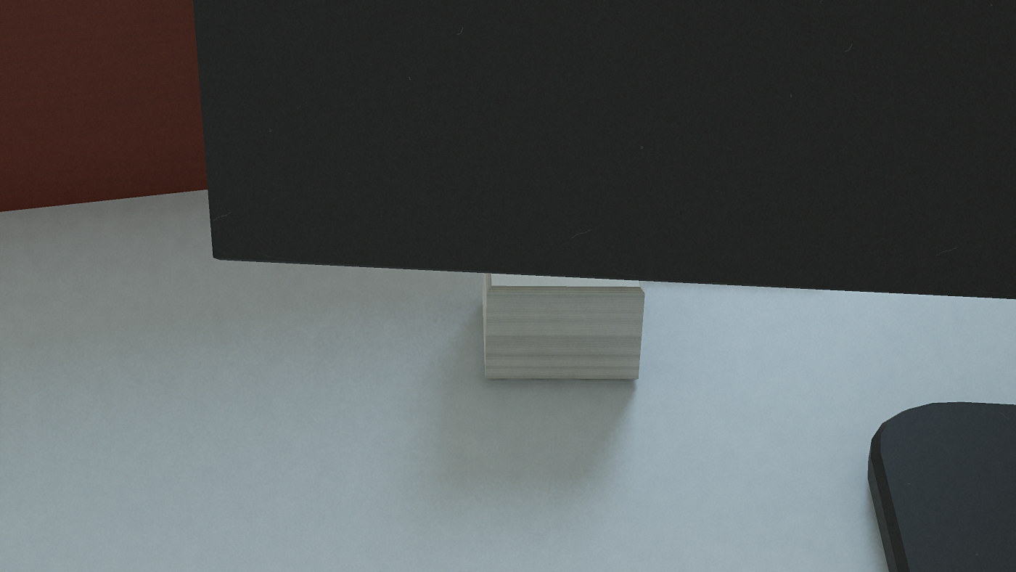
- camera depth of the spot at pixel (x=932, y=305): 464 mm
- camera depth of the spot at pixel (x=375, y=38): 271 mm
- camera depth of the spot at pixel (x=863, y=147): 275 mm
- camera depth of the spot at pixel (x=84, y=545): 361 mm
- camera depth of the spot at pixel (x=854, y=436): 406 mm
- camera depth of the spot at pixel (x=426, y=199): 285 mm
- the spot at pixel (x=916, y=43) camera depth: 266 mm
